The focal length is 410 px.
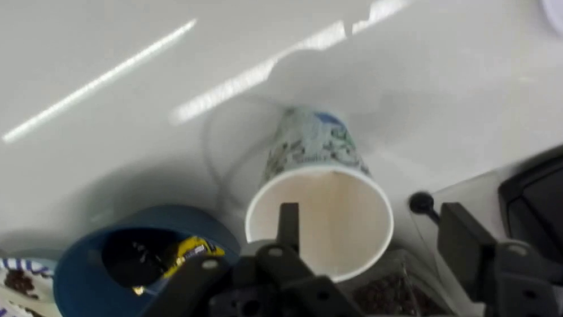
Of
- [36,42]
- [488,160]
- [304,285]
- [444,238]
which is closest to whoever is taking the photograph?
[304,285]

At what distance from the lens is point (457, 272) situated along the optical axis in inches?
5.72

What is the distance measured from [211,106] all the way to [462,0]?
0.19 metres

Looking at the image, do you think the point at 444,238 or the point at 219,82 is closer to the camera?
the point at 444,238

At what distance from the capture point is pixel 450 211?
0.500 feet

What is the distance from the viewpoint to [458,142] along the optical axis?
328 mm

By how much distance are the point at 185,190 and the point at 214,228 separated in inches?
1.64

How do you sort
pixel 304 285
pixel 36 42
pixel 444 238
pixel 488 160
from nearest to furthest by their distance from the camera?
pixel 304 285
pixel 444 238
pixel 36 42
pixel 488 160

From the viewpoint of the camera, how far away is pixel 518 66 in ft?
0.98

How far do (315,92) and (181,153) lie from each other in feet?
0.39

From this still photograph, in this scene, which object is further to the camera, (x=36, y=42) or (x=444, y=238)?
(x=36, y=42)

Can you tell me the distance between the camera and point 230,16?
28.8cm

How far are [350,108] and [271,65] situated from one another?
0.07 m

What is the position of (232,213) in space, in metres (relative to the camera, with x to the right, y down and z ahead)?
(-0.043, 0.048, 0.364)

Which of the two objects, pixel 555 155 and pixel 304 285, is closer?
pixel 304 285

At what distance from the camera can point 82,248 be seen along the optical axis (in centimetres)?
34.0

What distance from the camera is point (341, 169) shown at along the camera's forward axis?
0.700 ft

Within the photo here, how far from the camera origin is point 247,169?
343 millimetres

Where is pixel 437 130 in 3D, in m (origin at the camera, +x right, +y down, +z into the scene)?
(0.123, -0.022, 0.323)

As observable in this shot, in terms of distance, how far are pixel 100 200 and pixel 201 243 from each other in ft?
0.30

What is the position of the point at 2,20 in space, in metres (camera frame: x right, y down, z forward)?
(-0.190, -0.094, 0.293)

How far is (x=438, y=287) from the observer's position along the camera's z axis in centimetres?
37.2

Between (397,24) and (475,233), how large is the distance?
194 mm
